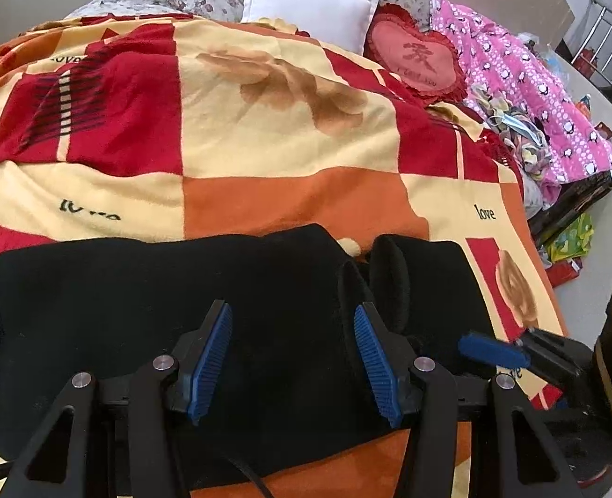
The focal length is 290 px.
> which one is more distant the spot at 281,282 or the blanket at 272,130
Between the blanket at 272,130 and the spot at 281,282, the one that lies farther from the camera is the blanket at 272,130.
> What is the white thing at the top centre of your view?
a pillow
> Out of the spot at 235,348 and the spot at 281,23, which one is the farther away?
Ranking the spot at 235,348 and the spot at 281,23 by depth, the farther comes out as the spot at 281,23.
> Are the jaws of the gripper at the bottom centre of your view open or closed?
open
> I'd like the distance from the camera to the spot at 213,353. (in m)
The spot at 213,353 is at a depth of 0.087 metres.
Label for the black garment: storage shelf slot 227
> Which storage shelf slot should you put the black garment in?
slot 227
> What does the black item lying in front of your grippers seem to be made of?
soft fabric
